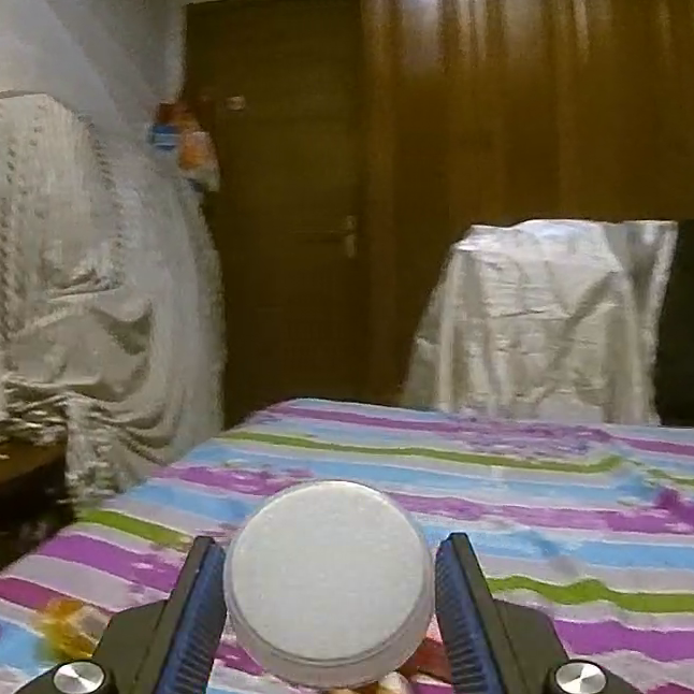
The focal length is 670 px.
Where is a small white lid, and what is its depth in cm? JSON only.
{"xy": [328, 570], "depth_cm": 11.4}
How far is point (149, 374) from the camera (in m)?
1.838
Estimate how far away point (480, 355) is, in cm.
167.0
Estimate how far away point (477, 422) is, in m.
1.283
